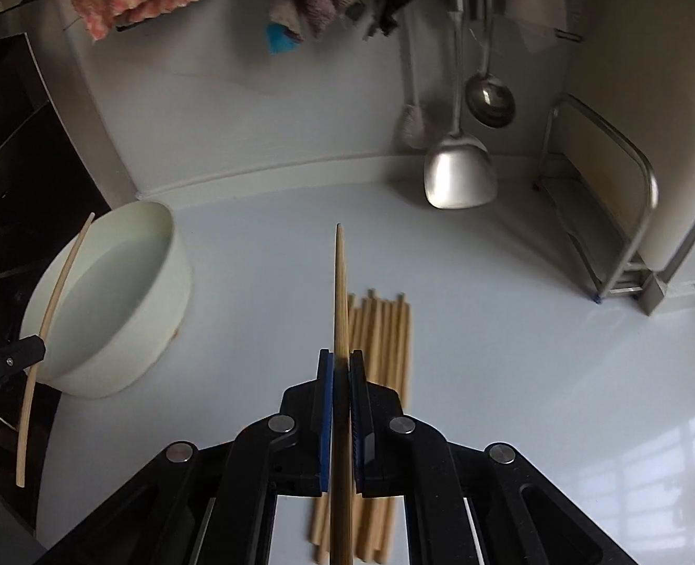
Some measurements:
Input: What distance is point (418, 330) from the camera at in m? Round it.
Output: The camera sees point (418, 330) at a depth of 0.29 m.
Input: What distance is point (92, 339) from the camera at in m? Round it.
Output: The camera sees point (92, 339) at a depth of 0.30 m.
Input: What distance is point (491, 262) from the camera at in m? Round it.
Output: The camera sees point (491, 262) at a depth of 0.33 m.
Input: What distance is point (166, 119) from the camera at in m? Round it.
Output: The camera sees point (166, 119) at a depth of 0.38 m.
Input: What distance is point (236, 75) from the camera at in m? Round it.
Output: The camera sees point (236, 75) at a depth of 0.34 m.
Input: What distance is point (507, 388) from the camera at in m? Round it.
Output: The camera sees point (507, 388) at a depth of 0.24 m.
